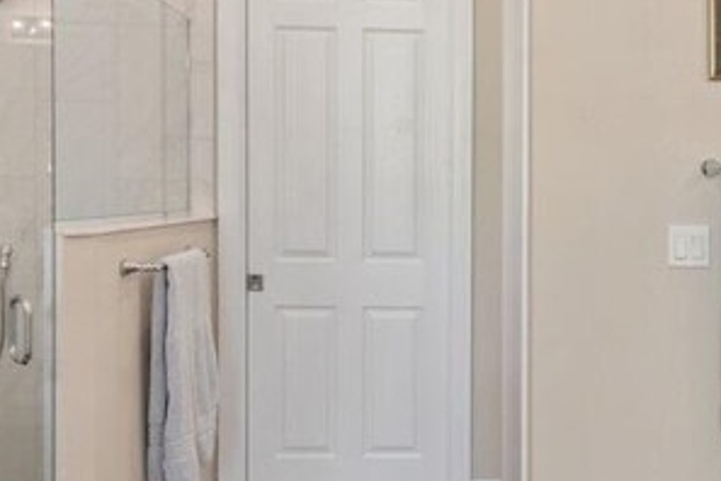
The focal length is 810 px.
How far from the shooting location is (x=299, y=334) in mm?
3327

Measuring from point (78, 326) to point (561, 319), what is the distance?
4.06ft

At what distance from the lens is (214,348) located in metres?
3.08

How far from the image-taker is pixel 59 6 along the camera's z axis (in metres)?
2.54

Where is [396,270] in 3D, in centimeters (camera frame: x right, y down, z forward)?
(16, 12, 326)

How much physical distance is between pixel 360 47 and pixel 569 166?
1.39m

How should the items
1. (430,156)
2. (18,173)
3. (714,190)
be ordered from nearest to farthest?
(714,190)
(18,173)
(430,156)

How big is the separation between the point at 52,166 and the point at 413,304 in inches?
56.1

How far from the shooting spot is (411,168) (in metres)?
3.24

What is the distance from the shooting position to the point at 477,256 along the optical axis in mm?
3179

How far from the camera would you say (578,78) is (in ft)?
6.74

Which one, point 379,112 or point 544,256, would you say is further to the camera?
point 379,112

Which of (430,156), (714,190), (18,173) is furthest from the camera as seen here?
(430,156)

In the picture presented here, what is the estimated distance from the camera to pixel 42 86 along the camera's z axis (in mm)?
2535

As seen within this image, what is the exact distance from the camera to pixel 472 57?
3109 millimetres

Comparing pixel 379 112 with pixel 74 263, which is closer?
pixel 74 263

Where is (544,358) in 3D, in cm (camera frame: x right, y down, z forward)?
(49, 31, 211)

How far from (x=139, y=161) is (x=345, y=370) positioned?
111 centimetres

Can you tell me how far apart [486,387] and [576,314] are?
1.17 m

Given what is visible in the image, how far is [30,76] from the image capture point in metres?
2.56

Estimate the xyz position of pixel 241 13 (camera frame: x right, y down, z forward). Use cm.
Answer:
(-44, -88, 324)

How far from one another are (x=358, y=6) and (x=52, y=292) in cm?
162

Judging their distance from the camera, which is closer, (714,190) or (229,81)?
(714,190)
